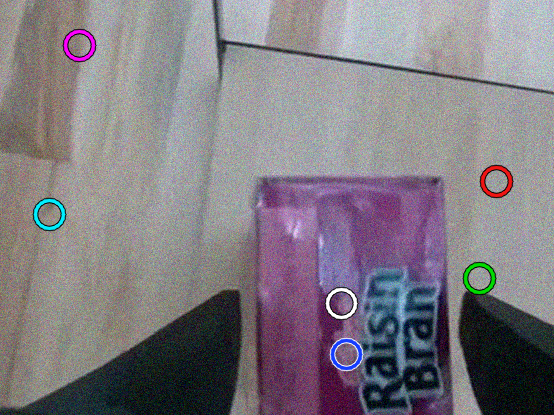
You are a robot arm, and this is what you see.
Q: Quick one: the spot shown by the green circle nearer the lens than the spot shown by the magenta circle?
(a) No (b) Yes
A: (b)
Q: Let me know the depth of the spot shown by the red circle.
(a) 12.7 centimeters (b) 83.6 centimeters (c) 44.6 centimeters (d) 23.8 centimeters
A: (d)
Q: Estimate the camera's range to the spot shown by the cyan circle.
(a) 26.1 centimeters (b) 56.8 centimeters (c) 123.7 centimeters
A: (a)
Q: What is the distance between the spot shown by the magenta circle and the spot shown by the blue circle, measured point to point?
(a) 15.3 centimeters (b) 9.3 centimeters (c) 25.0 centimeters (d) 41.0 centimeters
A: (c)
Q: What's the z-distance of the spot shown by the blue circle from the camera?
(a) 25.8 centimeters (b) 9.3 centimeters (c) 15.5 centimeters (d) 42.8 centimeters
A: (b)
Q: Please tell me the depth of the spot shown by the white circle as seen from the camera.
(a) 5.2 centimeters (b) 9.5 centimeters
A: (b)
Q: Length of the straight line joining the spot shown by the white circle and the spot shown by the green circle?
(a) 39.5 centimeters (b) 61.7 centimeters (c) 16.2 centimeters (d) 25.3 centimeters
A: (c)
